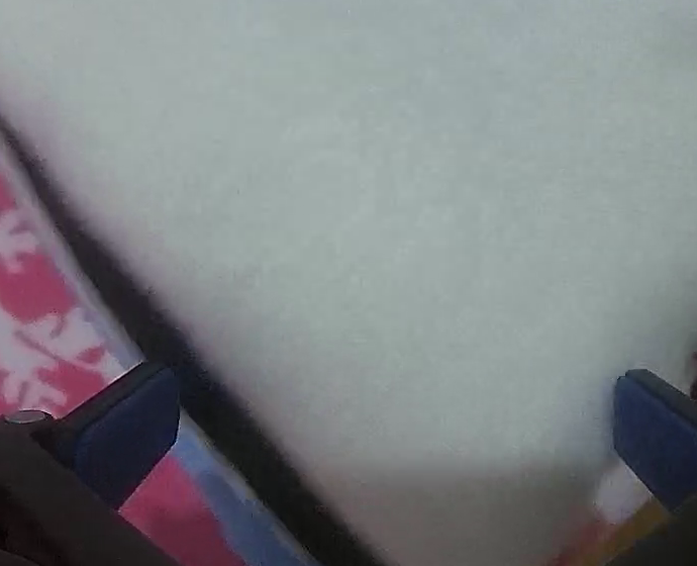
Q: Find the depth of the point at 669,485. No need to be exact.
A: 0.11 meters.
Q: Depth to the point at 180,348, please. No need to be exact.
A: 0.18 meters.
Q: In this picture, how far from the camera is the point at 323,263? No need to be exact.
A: 0.16 meters.
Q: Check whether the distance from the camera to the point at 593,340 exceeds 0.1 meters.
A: Yes.
